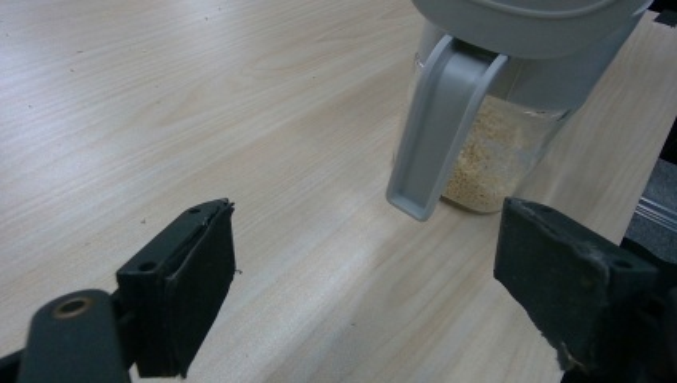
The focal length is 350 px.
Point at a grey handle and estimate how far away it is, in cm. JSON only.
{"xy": [462, 67], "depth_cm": 11.6}
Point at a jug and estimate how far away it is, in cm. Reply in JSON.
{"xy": [516, 55], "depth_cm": 10.6}
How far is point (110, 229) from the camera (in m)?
0.16
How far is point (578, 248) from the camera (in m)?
0.07
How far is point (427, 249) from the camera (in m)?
0.17
